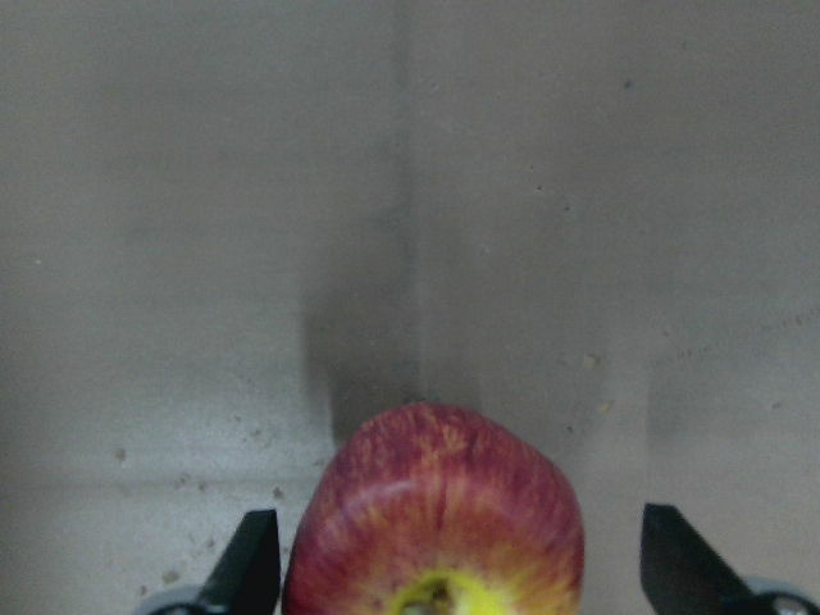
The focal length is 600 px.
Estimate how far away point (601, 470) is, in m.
0.173
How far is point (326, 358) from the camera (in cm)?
16.9
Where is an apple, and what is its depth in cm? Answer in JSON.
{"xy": [437, 515], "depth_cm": 11.2}
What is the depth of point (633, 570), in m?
0.176
